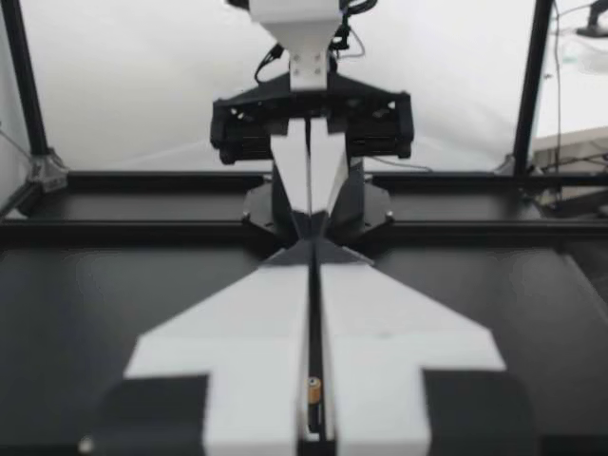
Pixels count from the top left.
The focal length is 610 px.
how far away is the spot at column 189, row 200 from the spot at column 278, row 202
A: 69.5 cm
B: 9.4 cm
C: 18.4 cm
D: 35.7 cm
C
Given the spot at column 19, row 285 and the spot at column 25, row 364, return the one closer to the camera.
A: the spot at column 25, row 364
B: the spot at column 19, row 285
A
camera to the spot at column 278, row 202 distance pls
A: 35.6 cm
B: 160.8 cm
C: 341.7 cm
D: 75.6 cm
D
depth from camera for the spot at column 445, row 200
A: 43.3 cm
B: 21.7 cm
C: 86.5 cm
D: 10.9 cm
C
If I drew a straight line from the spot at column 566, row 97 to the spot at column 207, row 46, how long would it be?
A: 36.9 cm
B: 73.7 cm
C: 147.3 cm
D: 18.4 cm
B
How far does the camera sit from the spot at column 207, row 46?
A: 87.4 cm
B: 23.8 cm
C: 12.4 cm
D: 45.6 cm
A
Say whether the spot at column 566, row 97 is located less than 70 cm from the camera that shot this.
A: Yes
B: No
B
